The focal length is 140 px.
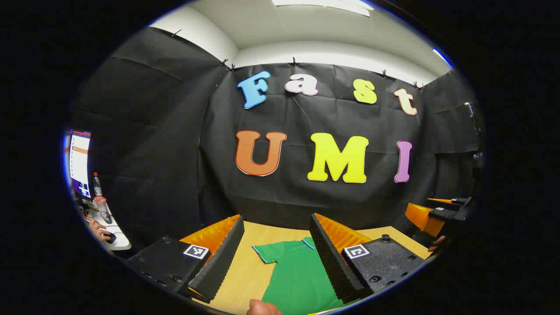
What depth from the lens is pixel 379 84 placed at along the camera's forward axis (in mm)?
624

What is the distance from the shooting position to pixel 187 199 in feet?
2.199

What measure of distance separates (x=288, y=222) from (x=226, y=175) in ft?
1.369

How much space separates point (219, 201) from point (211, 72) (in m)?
0.995

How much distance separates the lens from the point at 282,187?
2.147 ft

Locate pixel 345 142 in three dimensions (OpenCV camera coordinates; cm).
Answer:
(32.8, -10.2, 63.1)

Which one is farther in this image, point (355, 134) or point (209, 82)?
point (209, 82)

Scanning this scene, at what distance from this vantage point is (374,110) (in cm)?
63.2

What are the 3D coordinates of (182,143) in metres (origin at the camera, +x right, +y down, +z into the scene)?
(-0.562, -0.115, 0.674)

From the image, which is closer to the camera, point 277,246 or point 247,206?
point 277,246

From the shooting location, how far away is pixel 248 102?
2.358ft

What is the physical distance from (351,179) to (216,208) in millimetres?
714

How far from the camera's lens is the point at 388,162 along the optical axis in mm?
586

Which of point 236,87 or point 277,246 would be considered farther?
point 236,87

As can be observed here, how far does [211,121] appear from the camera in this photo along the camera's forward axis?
0.712 meters

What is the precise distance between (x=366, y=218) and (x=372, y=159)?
14.50 inches

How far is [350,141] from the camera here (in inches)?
24.53

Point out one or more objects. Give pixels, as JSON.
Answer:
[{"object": "wooden table", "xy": [245, 273]}, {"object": "green polo shirt", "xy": [297, 275]}, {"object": "bottle", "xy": [96, 184]}, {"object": "monitor", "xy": [79, 162]}]
